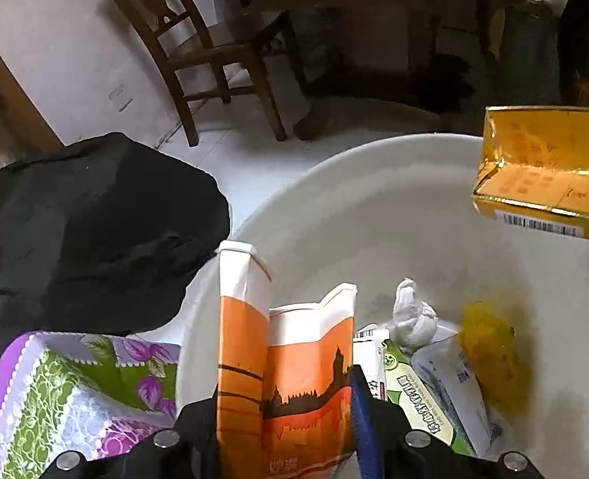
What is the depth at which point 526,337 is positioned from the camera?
228 millimetres

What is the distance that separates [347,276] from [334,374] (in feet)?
0.459

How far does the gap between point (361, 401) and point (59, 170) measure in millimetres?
1181

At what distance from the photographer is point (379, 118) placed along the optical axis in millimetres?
1162

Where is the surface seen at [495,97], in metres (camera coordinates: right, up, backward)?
(0.811, 0.612, -1.114)

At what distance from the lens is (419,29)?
0.790 meters

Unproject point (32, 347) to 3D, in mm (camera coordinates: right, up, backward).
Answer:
(-246, -91, -231)

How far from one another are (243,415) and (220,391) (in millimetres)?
10

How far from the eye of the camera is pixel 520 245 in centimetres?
19.5

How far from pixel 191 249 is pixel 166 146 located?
29.52 inches

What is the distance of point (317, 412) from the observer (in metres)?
0.101

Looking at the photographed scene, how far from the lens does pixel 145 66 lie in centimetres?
123.4

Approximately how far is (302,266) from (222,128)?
1303mm

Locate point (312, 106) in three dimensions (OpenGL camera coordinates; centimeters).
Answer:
(6.1, 44.8, -107.0)

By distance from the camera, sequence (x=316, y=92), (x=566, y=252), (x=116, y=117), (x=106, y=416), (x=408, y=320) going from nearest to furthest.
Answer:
(x=566, y=252)
(x=106, y=416)
(x=408, y=320)
(x=316, y=92)
(x=116, y=117)

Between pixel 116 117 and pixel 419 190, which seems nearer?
pixel 419 190

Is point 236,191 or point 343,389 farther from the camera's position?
point 236,191

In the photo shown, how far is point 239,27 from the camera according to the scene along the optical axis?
1.046 metres

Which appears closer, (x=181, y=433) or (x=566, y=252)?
(x=181, y=433)

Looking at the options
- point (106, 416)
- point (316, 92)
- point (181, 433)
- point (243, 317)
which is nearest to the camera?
point (181, 433)

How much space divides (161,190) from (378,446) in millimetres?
986

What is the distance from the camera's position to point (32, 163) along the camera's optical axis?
922 mm

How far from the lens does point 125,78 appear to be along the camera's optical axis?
1.166m
